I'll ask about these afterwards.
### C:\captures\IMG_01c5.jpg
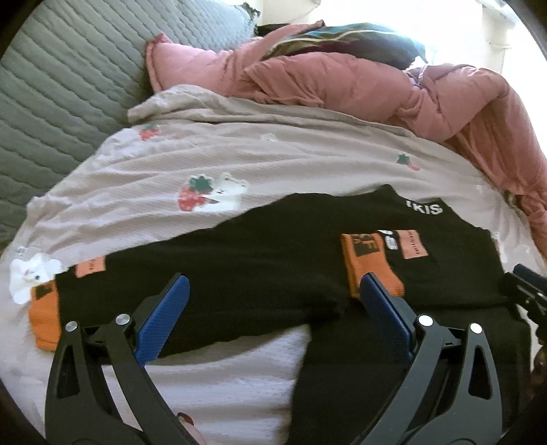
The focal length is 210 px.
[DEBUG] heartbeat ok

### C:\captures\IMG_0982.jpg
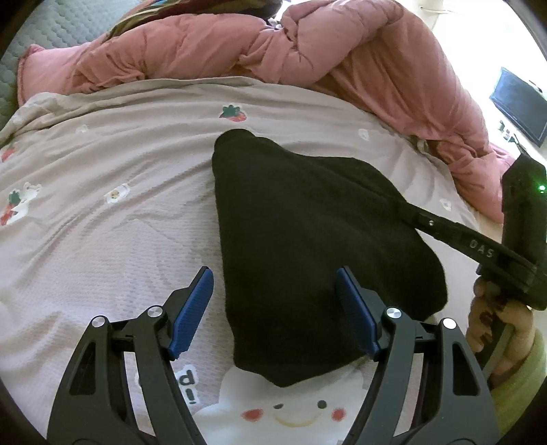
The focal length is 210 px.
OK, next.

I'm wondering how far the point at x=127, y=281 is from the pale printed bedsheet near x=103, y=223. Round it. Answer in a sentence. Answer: The 3D distance between the pale printed bedsheet near x=103, y=223 and the point at x=127, y=281 comes to 8cm.
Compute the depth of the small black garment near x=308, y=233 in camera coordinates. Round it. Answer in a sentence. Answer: The camera depth at the small black garment near x=308, y=233 is 14cm.
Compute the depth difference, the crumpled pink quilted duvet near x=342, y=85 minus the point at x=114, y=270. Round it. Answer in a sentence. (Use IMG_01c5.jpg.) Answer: Taking the point at x=114, y=270 as the reference, the crumpled pink quilted duvet near x=342, y=85 is farther away by 25cm.
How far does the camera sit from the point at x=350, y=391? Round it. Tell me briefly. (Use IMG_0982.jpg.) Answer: The camera depth at the point at x=350, y=391 is 12cm.
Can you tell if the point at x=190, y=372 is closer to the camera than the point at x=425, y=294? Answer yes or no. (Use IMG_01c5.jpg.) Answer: Yes.
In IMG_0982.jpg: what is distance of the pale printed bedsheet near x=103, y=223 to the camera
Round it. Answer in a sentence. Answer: The camera is separated from the pale printed bedsheet near x=103, y=223 by 18cm.
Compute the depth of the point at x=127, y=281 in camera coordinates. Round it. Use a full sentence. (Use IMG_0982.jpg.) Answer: The distance from the camera to the point at x=127, y=281 comes out to 15cm.
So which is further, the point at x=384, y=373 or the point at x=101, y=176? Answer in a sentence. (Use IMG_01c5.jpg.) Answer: Seen from the camera, of the point at x=384, y=373 and the point at x=101, y=176 the further one is the point at x=101, y=176.
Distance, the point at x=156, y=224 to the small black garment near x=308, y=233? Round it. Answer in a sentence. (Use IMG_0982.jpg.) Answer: Between the point at x=156, y=224 and the small black garment near x=308, y=233, the distance is 15cm.
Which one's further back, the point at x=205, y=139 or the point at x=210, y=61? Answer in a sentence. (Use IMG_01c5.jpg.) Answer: Of the point at x=205, y=139 and the point at x=210, y=61, the one farther from the camera is the point at x=210, y=61.
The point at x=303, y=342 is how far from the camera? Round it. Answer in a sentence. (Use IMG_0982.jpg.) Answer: The point at x=303, y=342 has a depth from the camera of 10cm.
